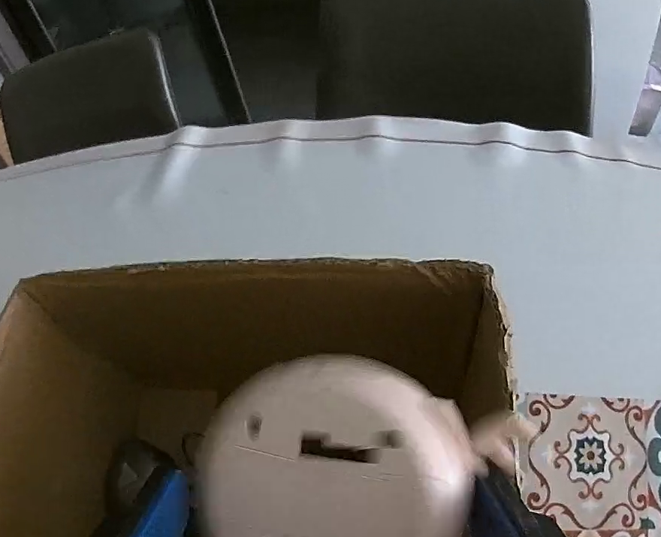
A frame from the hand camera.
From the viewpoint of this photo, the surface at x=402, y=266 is 0.18 m away.
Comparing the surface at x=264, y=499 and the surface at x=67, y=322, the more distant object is the surface at x=67, y=322.
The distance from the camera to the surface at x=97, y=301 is 0.21 m.
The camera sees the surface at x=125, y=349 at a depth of 0.26 m.
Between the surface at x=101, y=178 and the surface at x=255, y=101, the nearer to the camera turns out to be the surface at x=101, y=178.
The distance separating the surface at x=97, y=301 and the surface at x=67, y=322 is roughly 0.04 m.
